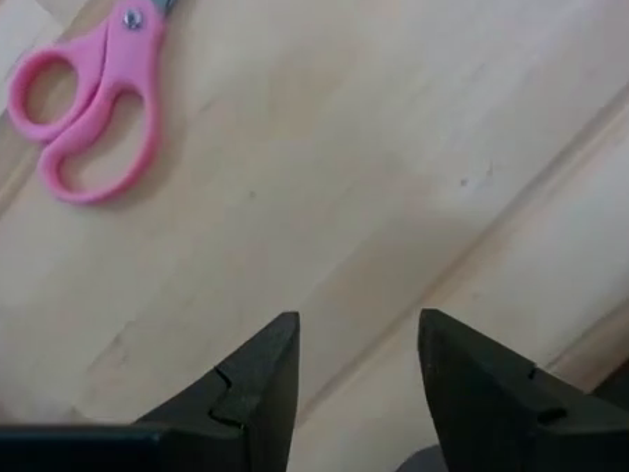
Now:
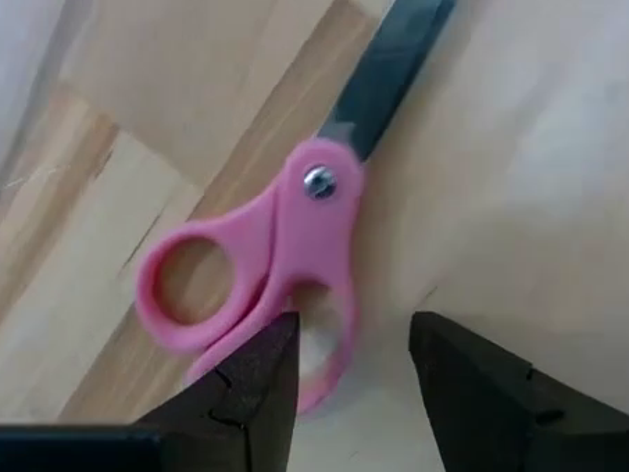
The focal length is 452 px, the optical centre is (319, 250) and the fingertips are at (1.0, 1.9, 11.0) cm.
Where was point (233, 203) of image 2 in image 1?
[81, 32]
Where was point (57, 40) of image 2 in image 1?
out of view
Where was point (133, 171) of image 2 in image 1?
[18, 13]
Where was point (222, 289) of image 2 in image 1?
[70, 100]
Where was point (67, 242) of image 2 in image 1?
out of view
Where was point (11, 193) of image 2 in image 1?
out of view
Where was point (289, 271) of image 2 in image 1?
[114, 77]
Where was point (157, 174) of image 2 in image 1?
[33, 16]
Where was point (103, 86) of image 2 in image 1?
out of view
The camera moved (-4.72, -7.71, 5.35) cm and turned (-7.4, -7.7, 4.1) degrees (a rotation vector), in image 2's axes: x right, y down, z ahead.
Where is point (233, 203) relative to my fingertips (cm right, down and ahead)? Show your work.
Match in image 1: (81, 32)
Lens distortion: small
Without the rotation = (81, 32) rotated by (7.4, 7.7, -4.1) degrees = (124, -12)
Disparity in y = -12 - 203 = -215 px
Pixels from centre = -12 - 250 = -262 px
Depth = (focal length · move down - pixels from centre · move ahead) / disparity = (452 · (-7.71) - (-262) · 5.35) / (-215) = (-3484.92 - (-1401.7)) / (-215) = -2083.22 / (-215) = 9.7 cm
Right of the camera = (x - centre x) · depth / focal length = (233 - 319) · 9.7 / 452 = -1.8 cm
Down from the camera = (y - centre y) · depth / focal length = (203 - 250) · 9.7 / 452 = -1.0 cm
Offset = (right, down, depth) - fingertips = (-1.8, -1.0, 9.7) - (1.0, 1.9, 11.0) = (-2.8, -2.9, -1.3) cm
Would closing now pinch that exact spot? no
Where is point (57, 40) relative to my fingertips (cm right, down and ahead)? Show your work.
Match in image 1: out of view, so can't triangulate
Depth by eye ≈ 9.5 cm
Right of the camera = (x - centre x) · depth / focal length = (57 - 319) · 9.5 / 452 = -5.5 cm
Down from the camera = (y - centre y) · depth / focal length = (40 - 250) · 9.5 / 452 = -4.4 cm
Offset = (right, down, depth) - fingertips = (-5.5, -4.4, 9.5) - (1.0, 1.9, 11.0) = (-6.5, -6.3, -1.5) cm
Would closing now pinch that exact spot? no
